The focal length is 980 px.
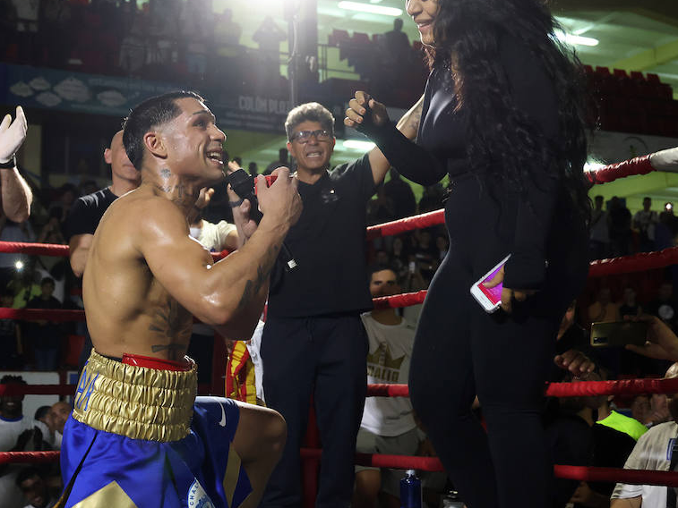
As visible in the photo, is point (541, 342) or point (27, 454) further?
point (27, 454)

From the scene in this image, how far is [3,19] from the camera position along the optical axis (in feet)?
34.8

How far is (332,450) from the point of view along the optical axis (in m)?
2.90

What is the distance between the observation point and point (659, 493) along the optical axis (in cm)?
292

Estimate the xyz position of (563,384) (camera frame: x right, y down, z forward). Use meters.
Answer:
(0.53, 0.31, 2.35)

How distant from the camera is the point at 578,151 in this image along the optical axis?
1767mm

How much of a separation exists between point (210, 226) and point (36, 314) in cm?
78

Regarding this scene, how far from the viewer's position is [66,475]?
5.68ft

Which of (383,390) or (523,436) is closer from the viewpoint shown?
(523,436)

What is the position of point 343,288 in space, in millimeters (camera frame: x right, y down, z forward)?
(12, 104, 2944)

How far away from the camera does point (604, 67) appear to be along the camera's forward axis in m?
16.8

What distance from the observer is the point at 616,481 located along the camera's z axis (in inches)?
89.0

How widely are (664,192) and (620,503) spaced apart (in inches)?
670

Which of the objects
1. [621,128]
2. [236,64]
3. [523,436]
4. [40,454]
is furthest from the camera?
[621,128]

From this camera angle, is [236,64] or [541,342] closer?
[541,342]

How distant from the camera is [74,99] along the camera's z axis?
419 inches

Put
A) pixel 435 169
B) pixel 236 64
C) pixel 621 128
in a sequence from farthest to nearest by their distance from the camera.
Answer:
pixel 621 128
pixel 236 64
pixel 435 169

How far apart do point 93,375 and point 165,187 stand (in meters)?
0.38

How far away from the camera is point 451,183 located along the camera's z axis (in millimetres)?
1927

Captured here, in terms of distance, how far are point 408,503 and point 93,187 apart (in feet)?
25.5

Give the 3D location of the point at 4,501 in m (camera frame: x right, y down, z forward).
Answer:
(-1.70, 1.25, 4.86)

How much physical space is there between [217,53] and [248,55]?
41cm

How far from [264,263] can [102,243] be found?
12.3 inches
